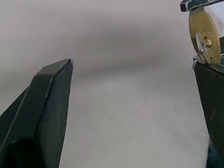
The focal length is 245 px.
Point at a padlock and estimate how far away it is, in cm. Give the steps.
Position in the image: (204, 36)
Opposite edges: (192, 41), (217, 32)
Span in pixels = sqrt((217 - 192)^2 + (41 - 32)^2) = 27 px
True span: about 1.1 cm
Distance = focal length * true span / span in pixels = 245 * 1.1 / 27 = 10.0 cm
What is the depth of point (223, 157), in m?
0.076
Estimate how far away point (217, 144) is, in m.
0.079
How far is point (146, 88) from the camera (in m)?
0.303
